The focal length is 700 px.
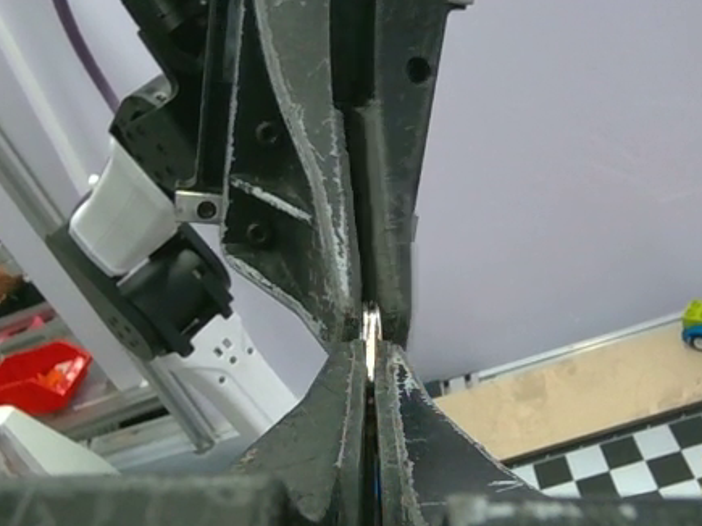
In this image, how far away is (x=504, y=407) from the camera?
830 mm

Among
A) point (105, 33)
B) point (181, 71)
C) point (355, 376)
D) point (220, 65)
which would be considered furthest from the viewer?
point (105, 33)

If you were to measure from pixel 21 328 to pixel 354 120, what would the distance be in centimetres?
157.8

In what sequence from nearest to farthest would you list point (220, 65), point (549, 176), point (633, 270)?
point (220, 65) < point (549, 176) < point (633, 270)

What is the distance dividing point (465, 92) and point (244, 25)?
0.602 metres

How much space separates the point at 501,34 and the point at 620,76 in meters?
0.139

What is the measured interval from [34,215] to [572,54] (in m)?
0.624

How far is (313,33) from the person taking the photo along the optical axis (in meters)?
0.182

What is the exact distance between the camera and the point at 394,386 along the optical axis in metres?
0.112

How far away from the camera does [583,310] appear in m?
0.902

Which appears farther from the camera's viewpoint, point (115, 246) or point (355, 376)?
point (115, 246)

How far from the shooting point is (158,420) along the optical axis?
107.8 cm

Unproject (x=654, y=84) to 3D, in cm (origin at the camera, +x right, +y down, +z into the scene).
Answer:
(32.8, -19.3, 74.4)

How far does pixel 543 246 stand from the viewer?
2.813 ft

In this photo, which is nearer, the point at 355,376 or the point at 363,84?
the point at 355,376

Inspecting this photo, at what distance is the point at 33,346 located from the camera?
57.54 inches

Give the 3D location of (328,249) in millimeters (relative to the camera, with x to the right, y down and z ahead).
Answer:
(-5, -3, 162)

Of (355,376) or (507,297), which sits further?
(507,297)

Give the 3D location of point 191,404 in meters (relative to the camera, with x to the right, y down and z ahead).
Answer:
(-0.222, 0.197, 0.984)

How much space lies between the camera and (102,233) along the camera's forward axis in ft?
1.615

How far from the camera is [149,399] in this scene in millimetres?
1177

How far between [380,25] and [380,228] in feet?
0.201

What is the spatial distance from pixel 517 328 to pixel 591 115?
298mm
